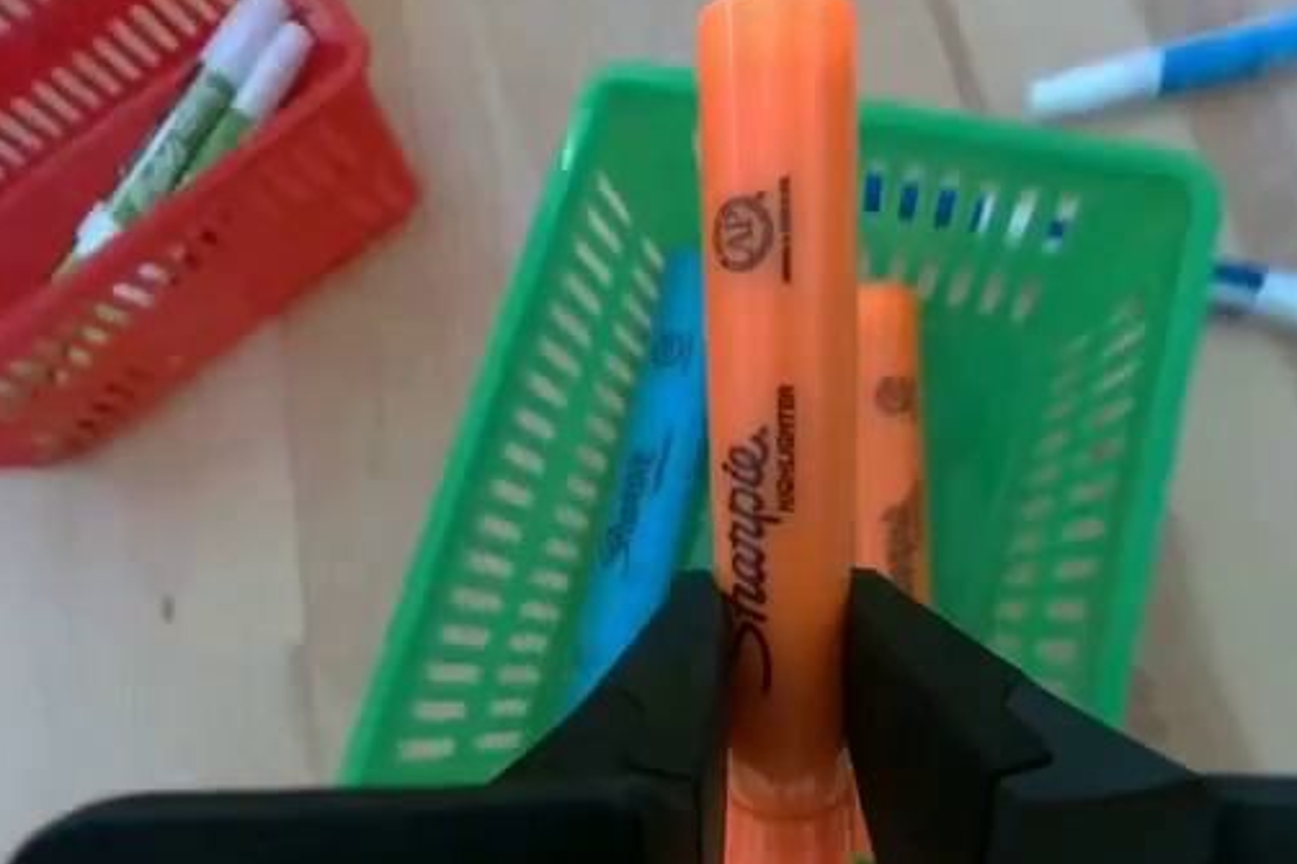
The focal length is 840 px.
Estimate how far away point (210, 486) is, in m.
0.22
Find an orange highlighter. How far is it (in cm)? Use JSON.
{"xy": [780, 27], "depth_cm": 7.9}
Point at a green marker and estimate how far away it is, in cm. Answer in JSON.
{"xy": [269, 83], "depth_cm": 23.1}
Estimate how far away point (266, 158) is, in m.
0.18
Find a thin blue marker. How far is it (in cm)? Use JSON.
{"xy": [1285, 39], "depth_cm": 19.1}
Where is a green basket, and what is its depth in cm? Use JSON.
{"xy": [1043, 230], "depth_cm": 15.7}
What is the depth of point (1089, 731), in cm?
6.5
